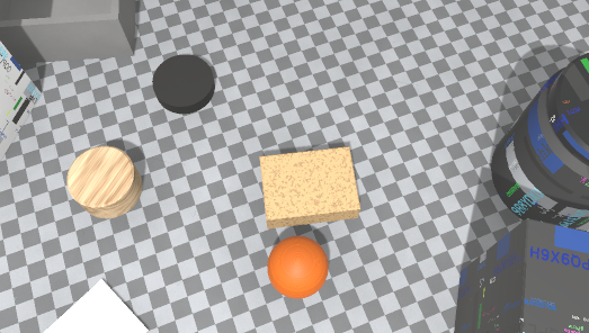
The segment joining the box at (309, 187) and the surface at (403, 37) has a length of 16 cm.
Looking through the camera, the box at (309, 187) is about 41 cm away.
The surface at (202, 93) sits 44 cm from the camera.
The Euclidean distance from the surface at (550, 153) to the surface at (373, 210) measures 13 cm.
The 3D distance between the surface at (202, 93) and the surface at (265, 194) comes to 10 cm.
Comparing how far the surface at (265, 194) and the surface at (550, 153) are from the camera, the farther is the surface at (265, 194).
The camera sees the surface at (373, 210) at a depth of 42 cm.
